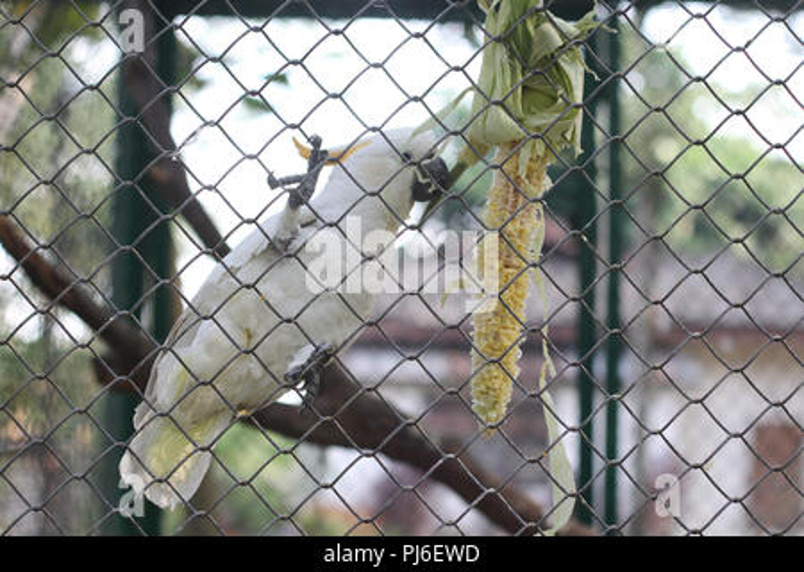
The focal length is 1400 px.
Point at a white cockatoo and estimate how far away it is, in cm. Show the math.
Pixel: (270, 311)
Edges: (131, 487), (410, 129)
Span in the image = sqrt((410 - 131)^2 + (487 - 129)^2) = 454 px
Real span: about 36.0 cm
Depth = focal length * real span / span in the image = 1400 * 36.0 / 454 = 111.0 cm
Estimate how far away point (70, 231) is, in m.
1.300
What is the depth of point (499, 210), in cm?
96.7
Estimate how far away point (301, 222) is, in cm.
110.0
